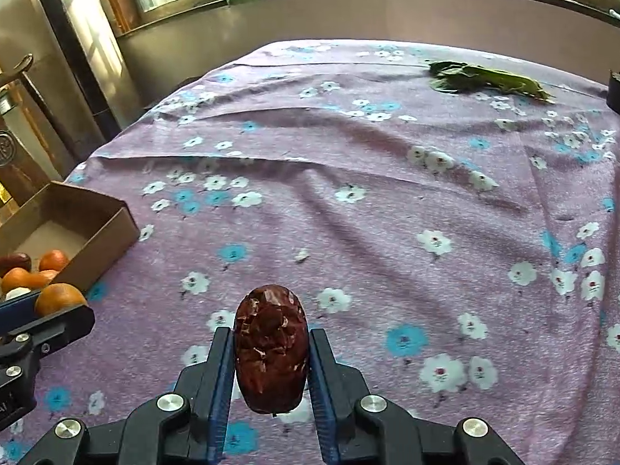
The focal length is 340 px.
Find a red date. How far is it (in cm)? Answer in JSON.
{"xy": [271, 355], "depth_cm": 10.2}
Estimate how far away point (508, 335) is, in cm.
15.9
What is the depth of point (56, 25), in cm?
129.6
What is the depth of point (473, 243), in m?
0.209
